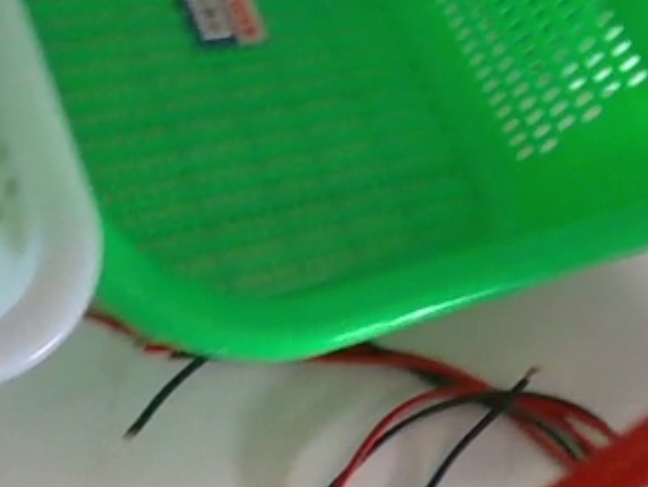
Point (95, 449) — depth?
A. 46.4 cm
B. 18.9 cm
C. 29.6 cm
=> C
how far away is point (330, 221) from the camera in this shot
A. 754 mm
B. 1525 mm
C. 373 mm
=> C
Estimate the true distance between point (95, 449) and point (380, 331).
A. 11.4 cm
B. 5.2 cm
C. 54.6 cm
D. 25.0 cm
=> A
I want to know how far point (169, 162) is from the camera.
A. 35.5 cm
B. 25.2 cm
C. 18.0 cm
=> A
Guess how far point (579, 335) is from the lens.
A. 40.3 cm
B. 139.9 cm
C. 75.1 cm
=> A
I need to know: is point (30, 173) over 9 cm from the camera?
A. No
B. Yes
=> B
